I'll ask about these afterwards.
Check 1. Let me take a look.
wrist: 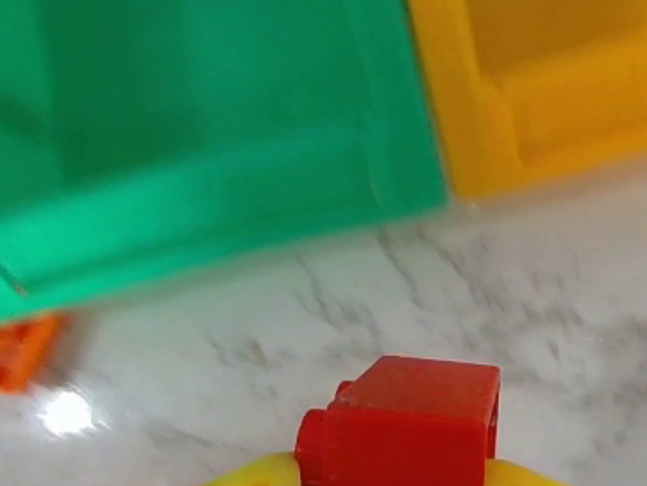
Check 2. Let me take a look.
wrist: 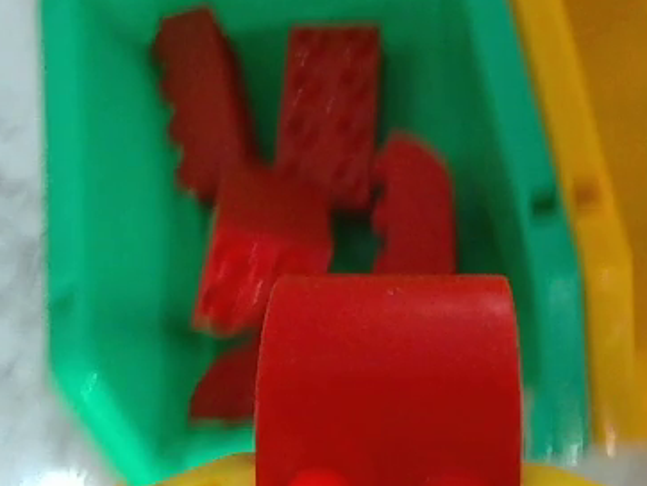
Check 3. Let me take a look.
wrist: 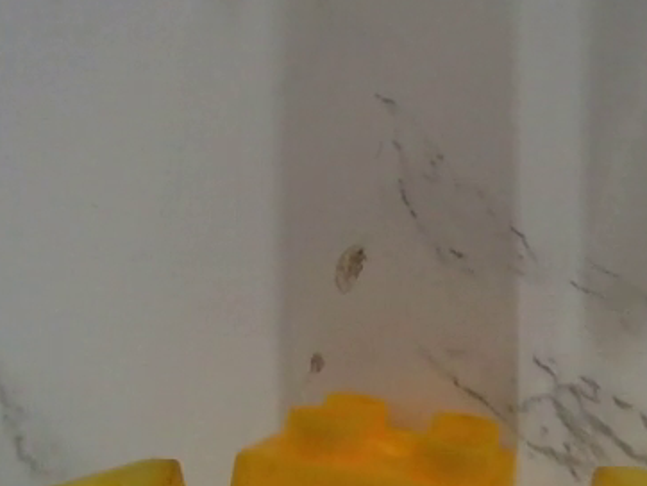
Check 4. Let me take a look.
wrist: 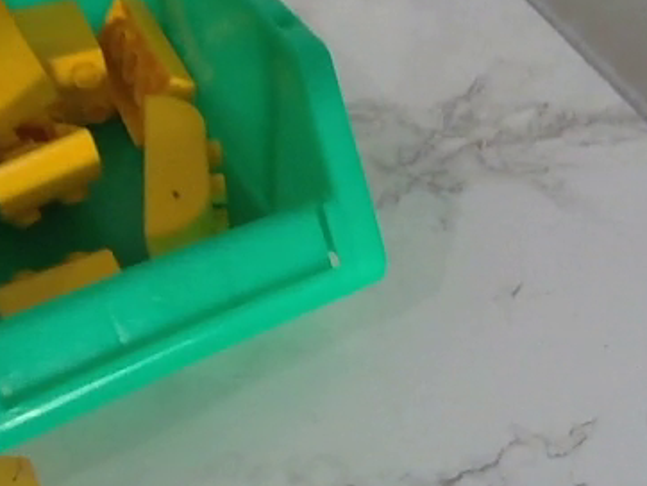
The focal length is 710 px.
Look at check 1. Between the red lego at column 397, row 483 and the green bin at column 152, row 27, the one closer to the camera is the red lego.
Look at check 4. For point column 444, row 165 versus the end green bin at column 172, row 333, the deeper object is point column 444, row 165.
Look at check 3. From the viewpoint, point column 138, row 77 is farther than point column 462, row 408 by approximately 2 cm.
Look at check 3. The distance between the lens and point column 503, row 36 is 11 cm.
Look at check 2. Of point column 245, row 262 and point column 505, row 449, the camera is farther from point column 245, row 262.
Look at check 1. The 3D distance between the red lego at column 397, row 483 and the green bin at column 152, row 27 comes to 17 cm.
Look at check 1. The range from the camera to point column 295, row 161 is 16 cm.
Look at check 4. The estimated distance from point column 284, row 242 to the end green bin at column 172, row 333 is 4 cm.
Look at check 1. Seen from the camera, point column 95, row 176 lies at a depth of 21 cm.
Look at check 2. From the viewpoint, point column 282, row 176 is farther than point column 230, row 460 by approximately 13 cm.
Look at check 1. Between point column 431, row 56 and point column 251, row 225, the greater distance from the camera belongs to point column 251, row 225.
